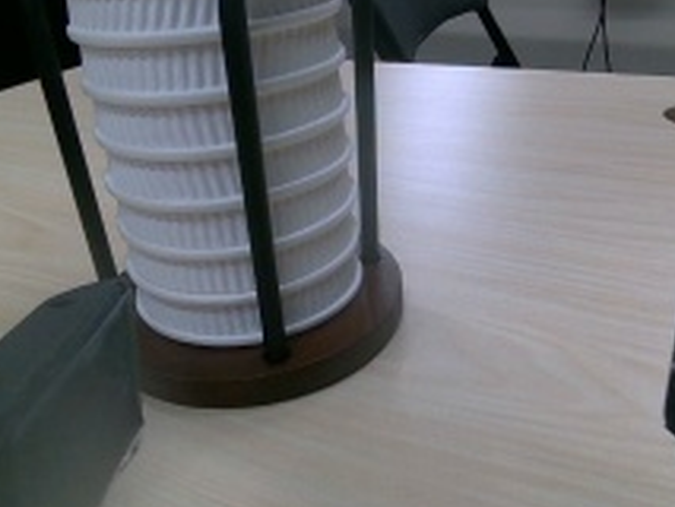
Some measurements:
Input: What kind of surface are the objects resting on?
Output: A light wood-grain tabletop
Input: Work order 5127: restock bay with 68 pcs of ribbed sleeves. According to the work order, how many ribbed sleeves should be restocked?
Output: 68 pcs
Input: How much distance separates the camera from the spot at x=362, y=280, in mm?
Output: 240 mm
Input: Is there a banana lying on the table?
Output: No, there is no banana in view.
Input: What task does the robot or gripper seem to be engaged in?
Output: Possibly handling stacked white ribbed items
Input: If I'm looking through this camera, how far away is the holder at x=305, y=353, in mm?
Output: 207 mm
